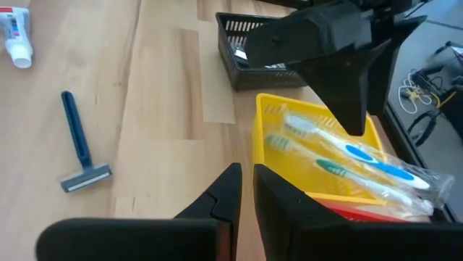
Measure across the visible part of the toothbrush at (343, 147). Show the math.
Physical size ≈ 15.9 cm
Edge pixels: (285, 118), (426, 189)
Size in the image = sqrt((426 - 285)^2 + (189 - 118)^2) = 158 px
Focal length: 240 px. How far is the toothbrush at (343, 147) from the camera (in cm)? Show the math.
Distance = focal length * physical size / size in the image = 240 * 15.9 / 158 = 24.2 cm
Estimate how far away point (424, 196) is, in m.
0.23
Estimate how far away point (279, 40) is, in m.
0.12
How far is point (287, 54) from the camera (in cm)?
12.0
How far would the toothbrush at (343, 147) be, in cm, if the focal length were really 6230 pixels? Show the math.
Distance = focal length * physical size / size in the image = 6230 * 15.9 / 158 = 626.9 cm
